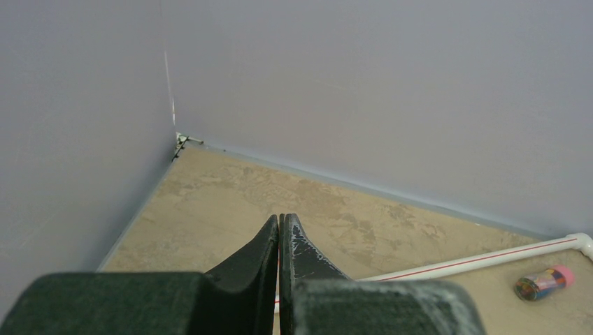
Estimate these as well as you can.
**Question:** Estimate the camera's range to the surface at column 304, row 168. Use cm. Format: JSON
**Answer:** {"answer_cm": 69.0}

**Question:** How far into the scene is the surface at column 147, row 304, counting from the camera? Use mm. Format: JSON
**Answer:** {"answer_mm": 30}

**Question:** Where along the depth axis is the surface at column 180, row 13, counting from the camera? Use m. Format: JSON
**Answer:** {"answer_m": 0.494}

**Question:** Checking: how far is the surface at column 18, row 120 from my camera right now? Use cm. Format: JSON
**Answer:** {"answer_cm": 30.6}

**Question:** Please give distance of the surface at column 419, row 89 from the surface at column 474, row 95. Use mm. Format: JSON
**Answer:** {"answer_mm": 91}

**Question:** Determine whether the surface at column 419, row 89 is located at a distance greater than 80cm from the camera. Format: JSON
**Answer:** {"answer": false}

